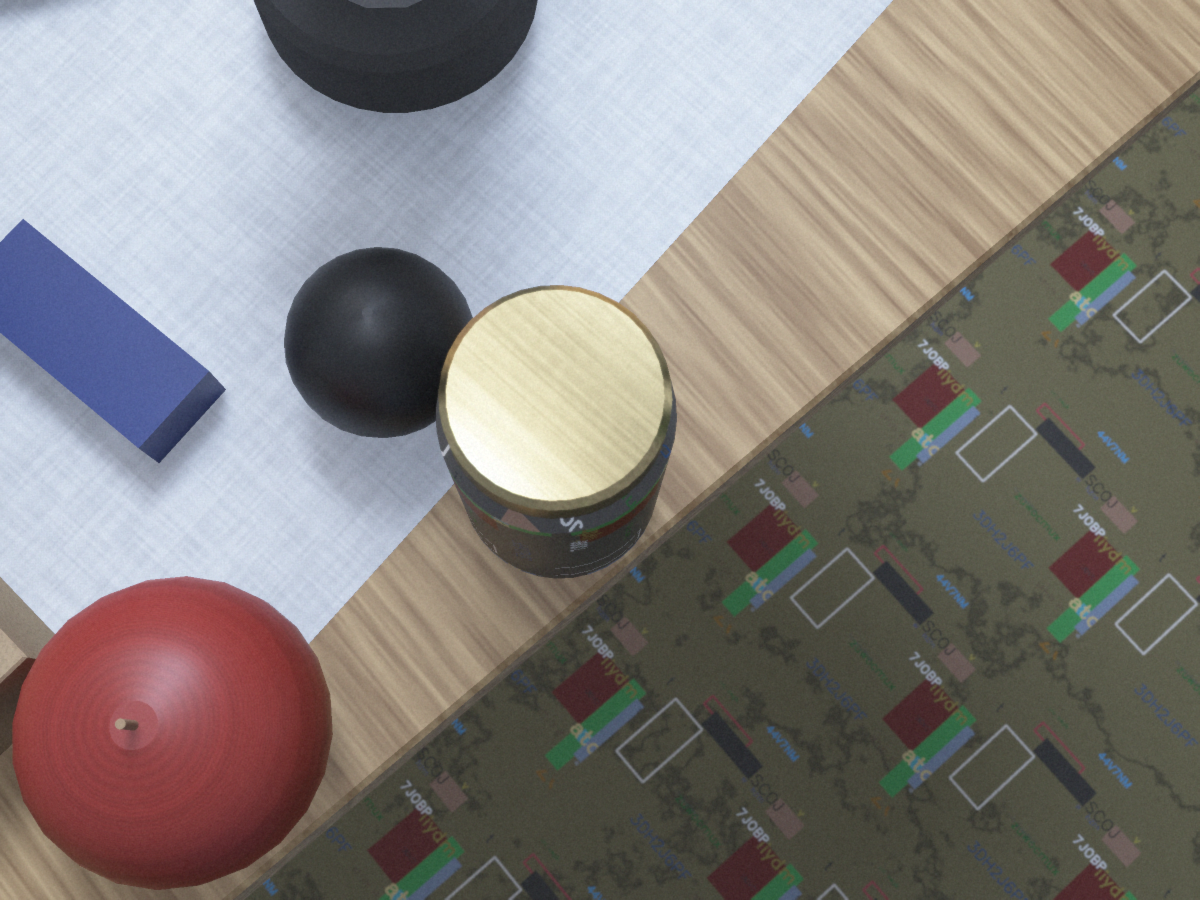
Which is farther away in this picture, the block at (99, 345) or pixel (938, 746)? pixel (938, 746)
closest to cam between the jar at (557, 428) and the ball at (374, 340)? the jar
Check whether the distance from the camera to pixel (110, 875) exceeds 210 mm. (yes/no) yes
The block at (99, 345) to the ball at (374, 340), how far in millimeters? around 95 mm
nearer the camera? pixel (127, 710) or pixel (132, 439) pixel (127, 710)
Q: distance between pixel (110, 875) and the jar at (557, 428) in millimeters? around 164 mm
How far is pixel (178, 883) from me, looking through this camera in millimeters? around 357 mm
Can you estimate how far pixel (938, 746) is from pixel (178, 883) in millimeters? around 1002 mm
